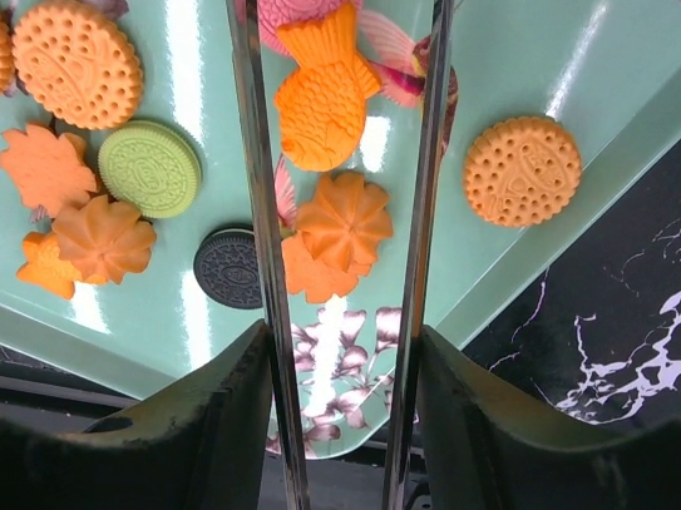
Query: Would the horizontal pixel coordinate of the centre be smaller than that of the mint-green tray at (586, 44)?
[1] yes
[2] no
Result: [1] yes
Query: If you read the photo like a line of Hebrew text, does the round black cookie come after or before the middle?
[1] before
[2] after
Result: [2] after
